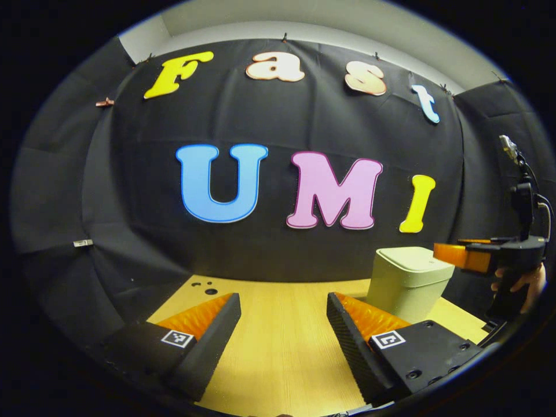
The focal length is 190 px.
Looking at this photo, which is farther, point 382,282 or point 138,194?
point 138,194

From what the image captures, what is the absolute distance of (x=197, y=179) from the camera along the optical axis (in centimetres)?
63.7

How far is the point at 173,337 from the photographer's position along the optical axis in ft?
0.198

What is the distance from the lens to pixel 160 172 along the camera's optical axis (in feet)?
2.050

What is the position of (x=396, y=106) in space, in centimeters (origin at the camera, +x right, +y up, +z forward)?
(50.1, 50.0, 55.7)

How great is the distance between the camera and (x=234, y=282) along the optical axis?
2.502 ft

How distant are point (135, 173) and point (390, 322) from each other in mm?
905

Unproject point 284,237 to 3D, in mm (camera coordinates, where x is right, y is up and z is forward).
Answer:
(23, -125, 691)

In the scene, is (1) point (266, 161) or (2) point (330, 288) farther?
(2) point (330, 288)

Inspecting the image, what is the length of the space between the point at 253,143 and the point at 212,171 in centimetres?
18.8

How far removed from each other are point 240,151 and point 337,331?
2.139 ft

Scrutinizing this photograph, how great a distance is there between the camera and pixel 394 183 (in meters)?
0.622

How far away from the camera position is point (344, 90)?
581 mm

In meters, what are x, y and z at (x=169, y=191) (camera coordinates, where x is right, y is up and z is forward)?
(-0.423, 0.076, 0.638)

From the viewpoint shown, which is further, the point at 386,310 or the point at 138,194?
the point at 138,194

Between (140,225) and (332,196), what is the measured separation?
0.809 meters

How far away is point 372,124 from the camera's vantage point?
585 mm

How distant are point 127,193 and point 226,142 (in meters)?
0.504

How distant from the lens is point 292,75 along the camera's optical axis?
584 millimetres

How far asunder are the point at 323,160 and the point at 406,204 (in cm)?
40.2

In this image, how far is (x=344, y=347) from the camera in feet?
0.267
